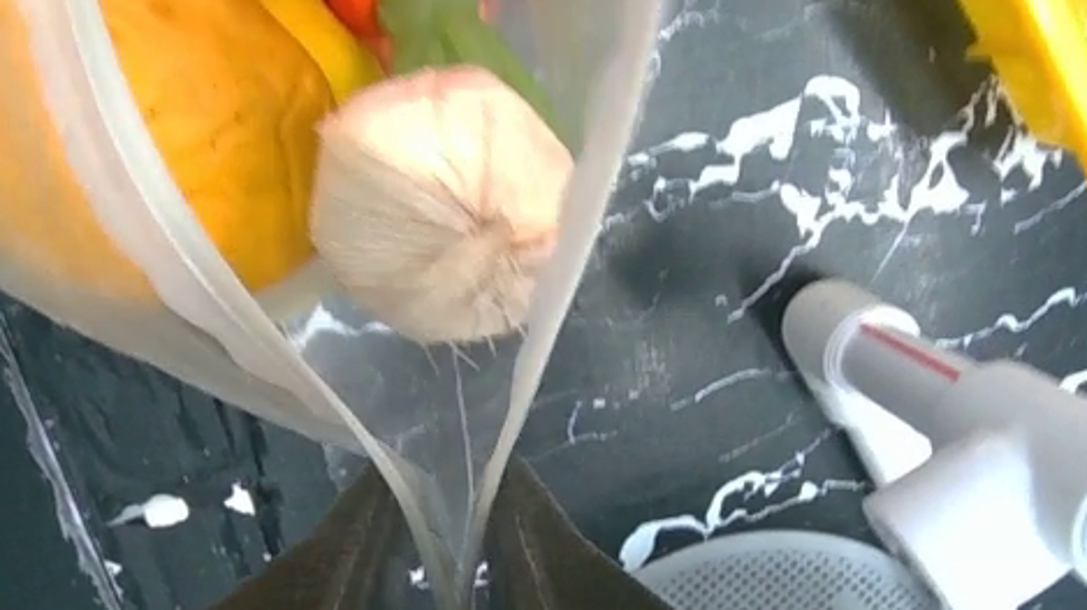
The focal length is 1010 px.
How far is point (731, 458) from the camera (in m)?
0.386
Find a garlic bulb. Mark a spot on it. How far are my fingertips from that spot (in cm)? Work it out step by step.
Where the fingertips would meet: at (443, 473), depth: about 14.9 cm
Garlic bulb: at (443, 161), depth: about 15.3 cm
Forward = object depth - fingertip depth = 15.3 - 14.9 = 0.4 cm
Right of the fingertips: about 0.0 cm
Down from the fingertips: about -4.7 cm
Total distance = sqrt(forward^2 + right^2 + down^2) = sqrt(0.4^2 + 0.0^2 + (-4.7)^2) = 4.7 cm
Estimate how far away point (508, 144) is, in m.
0.156
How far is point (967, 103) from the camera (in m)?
0.352
